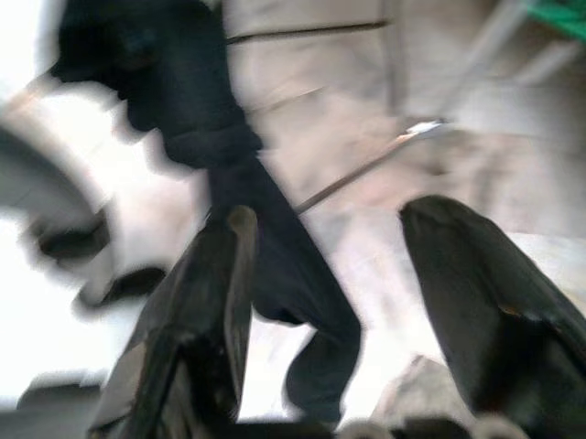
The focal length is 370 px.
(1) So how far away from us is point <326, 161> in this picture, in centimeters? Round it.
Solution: It's roughly 95 centimeters from the lens.
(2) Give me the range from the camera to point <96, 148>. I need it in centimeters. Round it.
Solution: Depth: 90 centimeters.
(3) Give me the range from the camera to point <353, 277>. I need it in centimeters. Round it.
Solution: It's roughly 88 centimeters from the lens.
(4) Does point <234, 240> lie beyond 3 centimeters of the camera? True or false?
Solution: true
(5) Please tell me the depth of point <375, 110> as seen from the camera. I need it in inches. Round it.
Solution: Estimated at 40 inches.
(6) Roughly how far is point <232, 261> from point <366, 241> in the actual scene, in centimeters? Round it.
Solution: Somewhere around 86 centimeters.
